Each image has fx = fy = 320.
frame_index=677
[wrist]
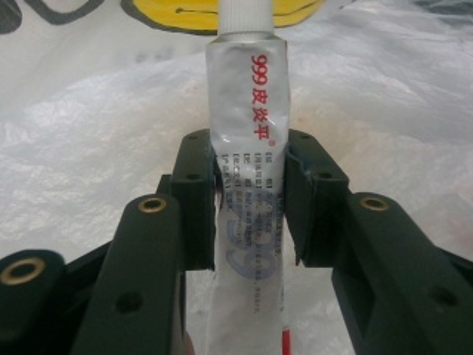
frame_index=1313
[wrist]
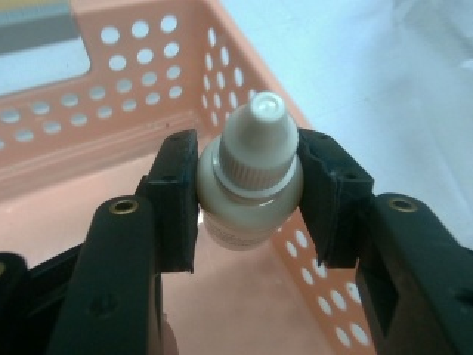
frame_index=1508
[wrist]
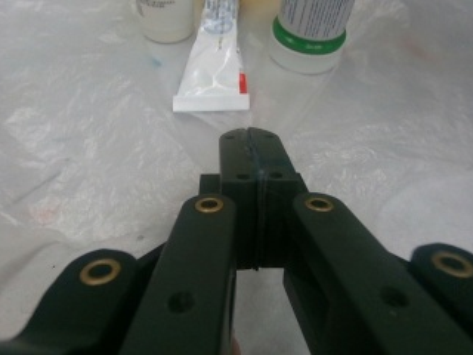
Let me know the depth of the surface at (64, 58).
164 mm

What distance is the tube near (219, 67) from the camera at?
157 mm

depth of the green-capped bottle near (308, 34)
160 mm

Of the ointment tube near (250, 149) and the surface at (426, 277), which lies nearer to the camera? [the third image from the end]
The surface at (426, 277)

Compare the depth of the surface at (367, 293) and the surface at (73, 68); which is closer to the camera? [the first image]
The surface at (367, 293)

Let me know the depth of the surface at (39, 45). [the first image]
236 mm

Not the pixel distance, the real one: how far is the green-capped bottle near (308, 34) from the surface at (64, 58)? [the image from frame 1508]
125 mm

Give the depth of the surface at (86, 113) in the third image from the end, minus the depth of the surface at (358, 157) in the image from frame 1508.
59 mm

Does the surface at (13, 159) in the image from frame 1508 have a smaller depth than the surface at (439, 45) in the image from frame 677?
Yes

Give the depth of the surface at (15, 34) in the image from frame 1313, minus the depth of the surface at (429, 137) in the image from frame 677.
-64 mm

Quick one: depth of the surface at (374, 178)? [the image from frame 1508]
139 mm

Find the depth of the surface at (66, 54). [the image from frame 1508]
166 mm

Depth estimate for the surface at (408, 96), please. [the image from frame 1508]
170 mm

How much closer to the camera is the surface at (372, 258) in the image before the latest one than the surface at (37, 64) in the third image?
84 mm

